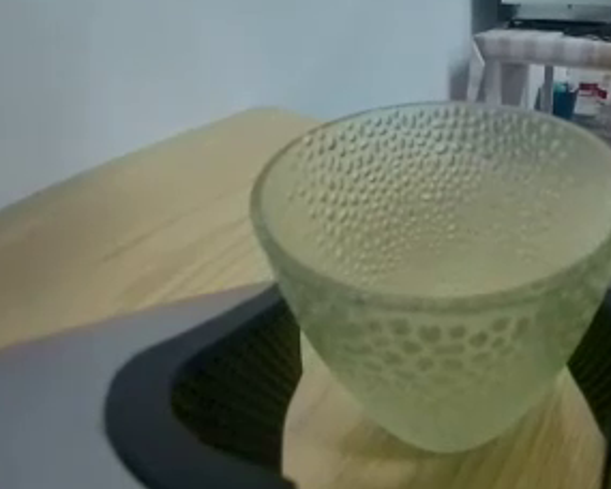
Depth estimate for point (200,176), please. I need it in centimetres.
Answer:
Point (200,176) sits about 32.0 centimetres away.
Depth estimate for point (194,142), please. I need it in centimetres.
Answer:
Point (194,142) sits about 40.2 centimetres away.
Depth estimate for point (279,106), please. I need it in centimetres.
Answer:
Point (279,106) sits about 50.8 centimetres away.
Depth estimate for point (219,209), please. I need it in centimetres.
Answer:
Point (219,209) sits about 26.7 centimetres away.
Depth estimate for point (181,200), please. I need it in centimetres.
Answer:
Point (181,200) sits about 29.0 centimetres away.
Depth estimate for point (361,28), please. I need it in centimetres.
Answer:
Point (361,28) sits about 52.2 centimetres away.
